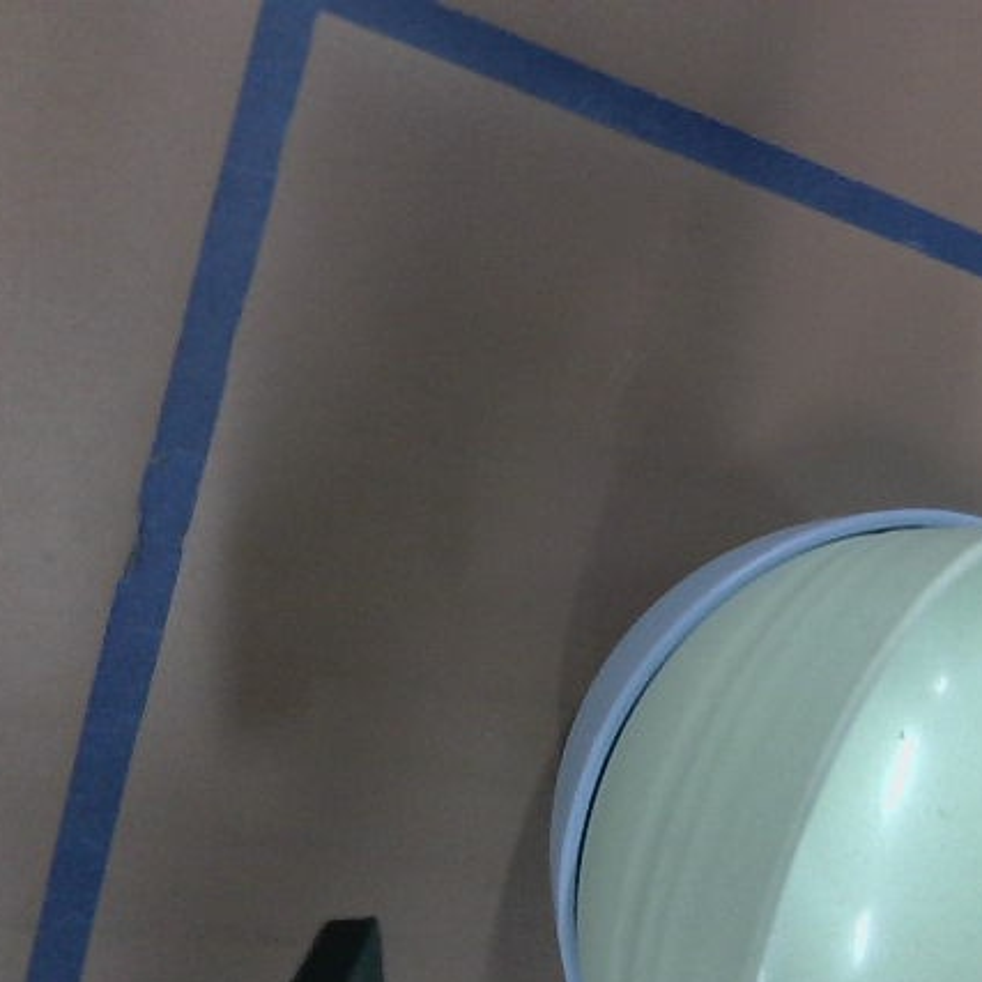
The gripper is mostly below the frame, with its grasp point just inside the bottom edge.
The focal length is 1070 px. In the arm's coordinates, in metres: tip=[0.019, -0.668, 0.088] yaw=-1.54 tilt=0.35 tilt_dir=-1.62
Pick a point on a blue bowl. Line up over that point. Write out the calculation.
Blue bowl: at (615, 732)
Spot straight below the gripper: (698, 938)
Gap right in the picture ~ -0.001 m
Gap up in the picture ~ 0.023 m
Picture right, in the arm's axes = (cos(yaw), sin(yaw)) = (cos(-1.54), sin(-1.54)) = (0.031, -1.000)
Picture up, in the arm's axes = (-sin(yaw), cos(yaw)) = (1.000, 0.031)
Move = gap right * picture right + gap up * picture up = -0.001 * (0.031, -1.000) + 0.023 * (1.000, 0.031) = (0.023, 0.002) m
Target = tip + move = (0.019, -0.668) + (0.023, 0.002) = (0.042, -0.666) m
Distance to move = sqrt(0.023**2 + 0.002**2) = 0.023 m
Lined up to begin with (within 0.02 m)? 0.023 >= 0.02, so no
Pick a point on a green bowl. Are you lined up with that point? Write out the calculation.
Green bowl: at (861, 831)
Spot straight below the gripper: (698, 938)
Gap right in the picture ~ 0.072 m
Gap up in the picture ~ -0.021 m (as if seen from straight overhead; perspective puts the point's pixel above the landing spot)
Picture right, in the arm's axes = (cos(yaw), sin(yaw)) = (cos(-1.54), sin(-1.54)) = (0.031, -1.000)
Picture up, in the arm's axes = (-sin(yaw), cos(yaw)) = (1.000, 0.031)
Move = gap right * picture right + gap up * picture up = 0.072 * (0.031, -1.000) + (-0.021) * (1.000, 0.031) = (-0.019, -0.073) m
Target = tip + move = (0.019, -0.668) + (-0.019, -0.073) = (0.000, -0.741) m
Distance to move = sqrt((-0.019)**2 + (-0.073)**2) = 0.075 m
Lined up (within 0.02 m)? 0.075 >= 0.02, so no
